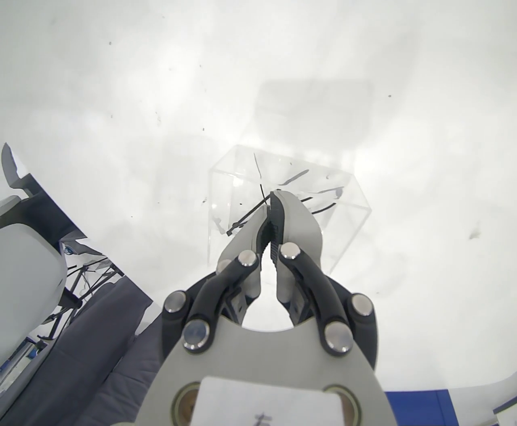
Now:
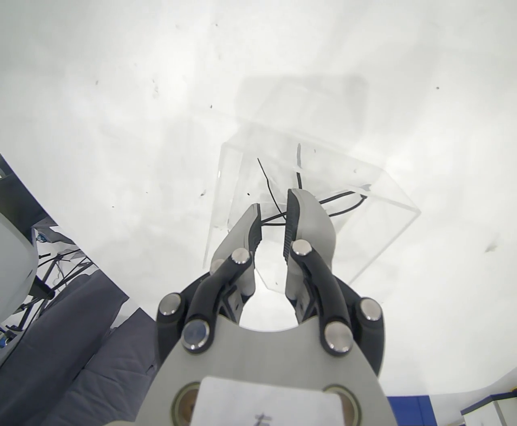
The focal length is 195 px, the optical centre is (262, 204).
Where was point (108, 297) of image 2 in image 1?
[133, 302]
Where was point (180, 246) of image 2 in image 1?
[189, 250]
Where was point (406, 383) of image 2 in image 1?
[421, 376]
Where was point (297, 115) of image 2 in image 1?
[274, 131]
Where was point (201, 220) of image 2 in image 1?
[205, 226]
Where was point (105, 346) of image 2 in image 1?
[131, 349]
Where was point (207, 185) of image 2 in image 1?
[207, 195]
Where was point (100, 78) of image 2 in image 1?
[112, 113]
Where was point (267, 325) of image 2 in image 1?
[276, 321]
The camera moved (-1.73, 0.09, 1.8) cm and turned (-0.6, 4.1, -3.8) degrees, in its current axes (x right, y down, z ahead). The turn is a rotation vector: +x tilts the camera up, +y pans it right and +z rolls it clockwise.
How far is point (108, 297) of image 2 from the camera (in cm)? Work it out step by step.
In image 1: (133, 302)
Lens distortion: too large to triangulate
Estimated depth ≈ 66.2 cm
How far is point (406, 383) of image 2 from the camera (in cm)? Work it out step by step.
In image 1: (421, 376)
Lens distortion: too large to triangulate
Estimated depth ≈ 30.9 cm
